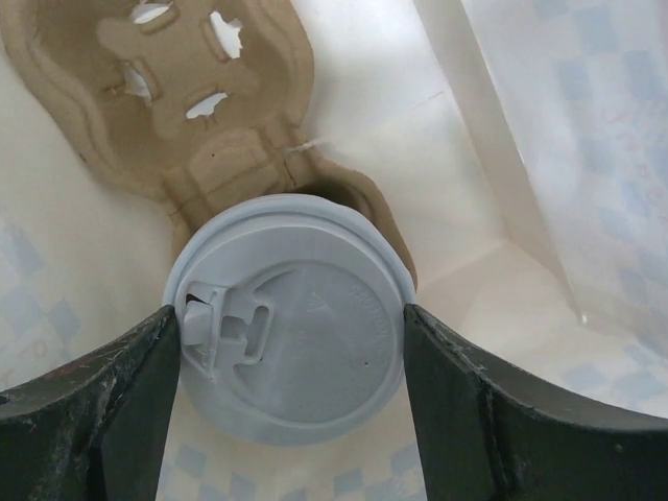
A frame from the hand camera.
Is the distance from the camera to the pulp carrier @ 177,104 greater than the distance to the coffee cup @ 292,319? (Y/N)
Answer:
Y
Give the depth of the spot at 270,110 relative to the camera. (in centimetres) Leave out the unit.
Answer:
21.5
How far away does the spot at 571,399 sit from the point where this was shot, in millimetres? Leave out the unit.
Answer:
81
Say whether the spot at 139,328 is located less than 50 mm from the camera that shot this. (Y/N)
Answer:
N
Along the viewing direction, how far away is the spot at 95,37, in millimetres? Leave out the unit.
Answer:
196
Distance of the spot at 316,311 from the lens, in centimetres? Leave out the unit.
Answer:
13.9
